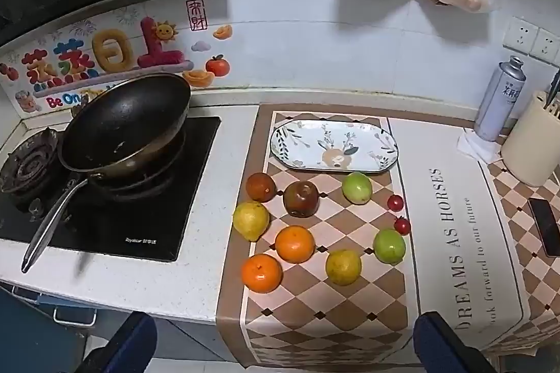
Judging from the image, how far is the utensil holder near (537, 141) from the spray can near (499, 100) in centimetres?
14.5

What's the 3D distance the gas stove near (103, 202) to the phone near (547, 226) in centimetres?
102.1

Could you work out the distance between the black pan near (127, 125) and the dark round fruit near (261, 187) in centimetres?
38.3

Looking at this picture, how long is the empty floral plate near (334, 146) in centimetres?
28.1

